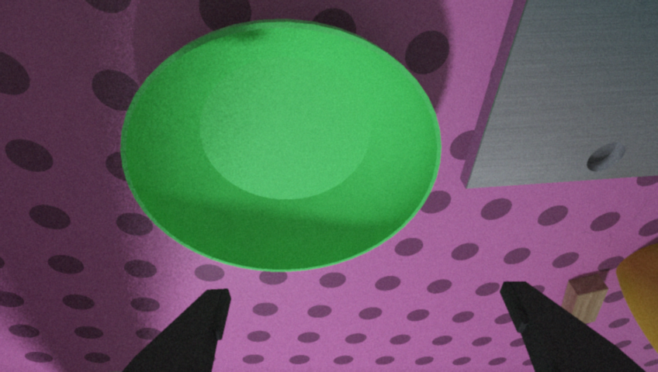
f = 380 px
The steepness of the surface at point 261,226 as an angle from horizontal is 47°.
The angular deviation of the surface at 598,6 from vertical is 90°.
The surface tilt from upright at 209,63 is 46°.
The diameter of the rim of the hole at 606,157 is 0.9in.
